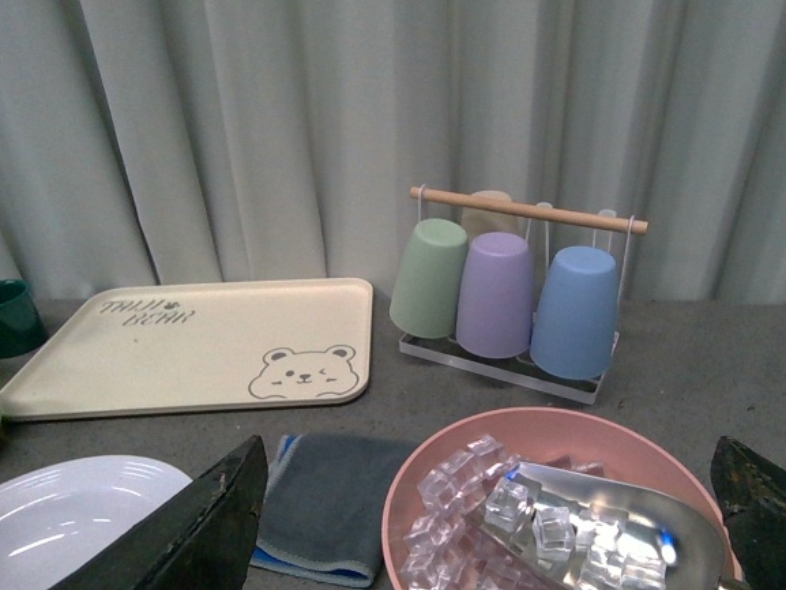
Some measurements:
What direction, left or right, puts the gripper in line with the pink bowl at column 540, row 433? I'd say right.
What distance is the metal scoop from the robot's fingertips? 0.25 m from the fingertips.
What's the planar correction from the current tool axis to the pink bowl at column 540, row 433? Shift 0.07 m to the right and 0.20 m down.
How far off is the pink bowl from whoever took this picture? That's 0.40 m.
